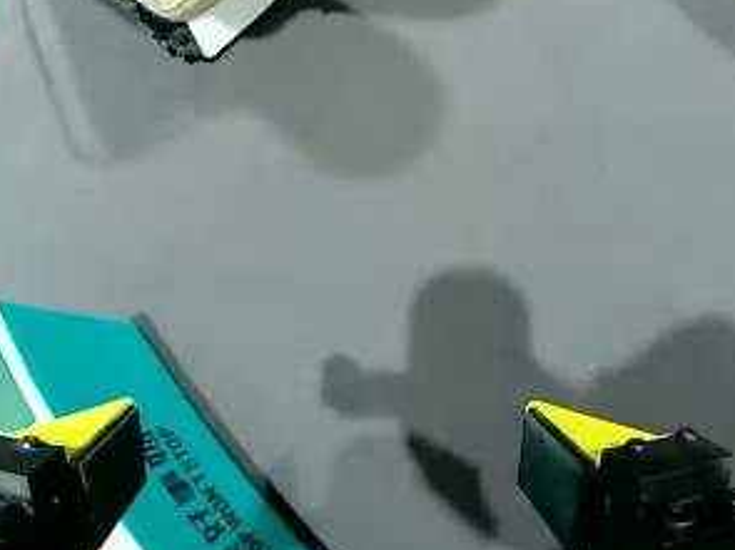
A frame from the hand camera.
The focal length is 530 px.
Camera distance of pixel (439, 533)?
29.7 cm.
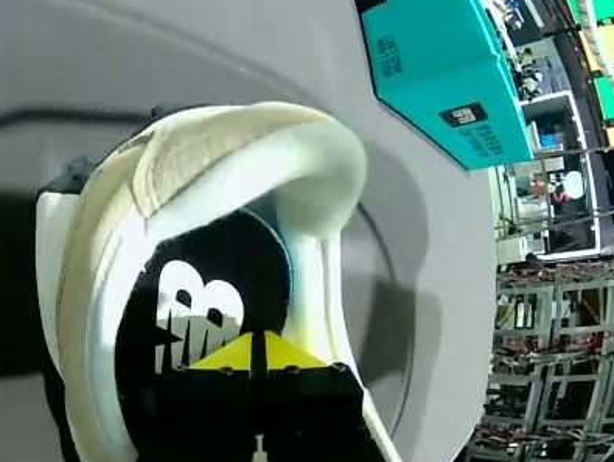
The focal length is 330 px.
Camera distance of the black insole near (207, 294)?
10.5 cm.
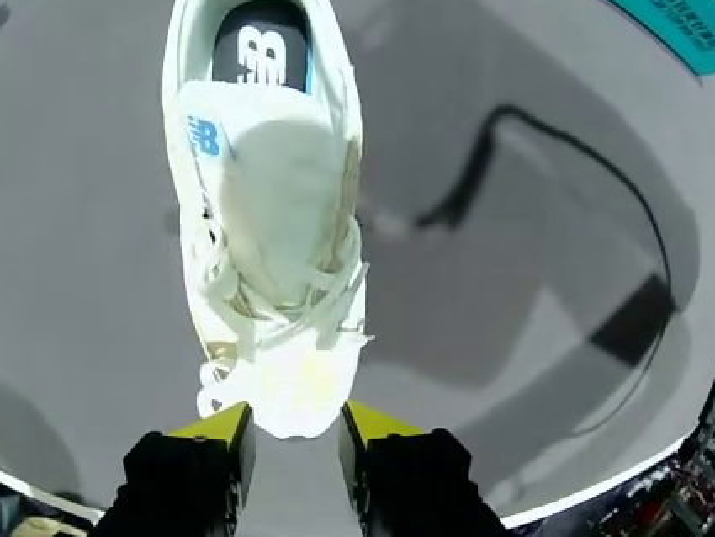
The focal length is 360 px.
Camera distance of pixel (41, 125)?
18.1 cm.
